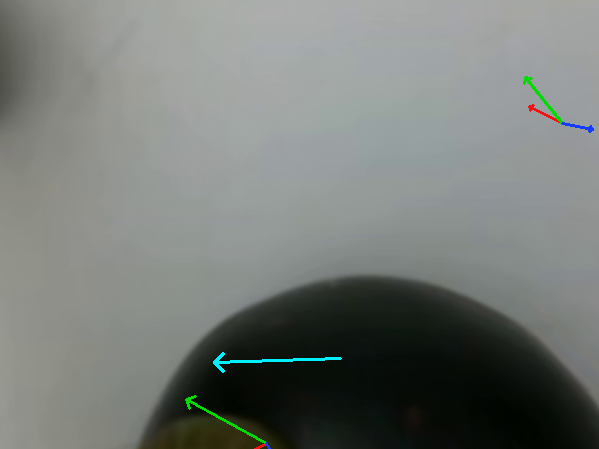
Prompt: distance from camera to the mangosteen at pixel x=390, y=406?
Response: 95 mm

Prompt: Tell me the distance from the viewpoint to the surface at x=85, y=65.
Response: 148 mm

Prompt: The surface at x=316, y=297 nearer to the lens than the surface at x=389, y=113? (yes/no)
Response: yes

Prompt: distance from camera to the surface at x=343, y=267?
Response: 152 mm

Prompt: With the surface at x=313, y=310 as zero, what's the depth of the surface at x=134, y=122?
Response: 44 mm

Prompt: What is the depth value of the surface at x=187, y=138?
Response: 150 mm

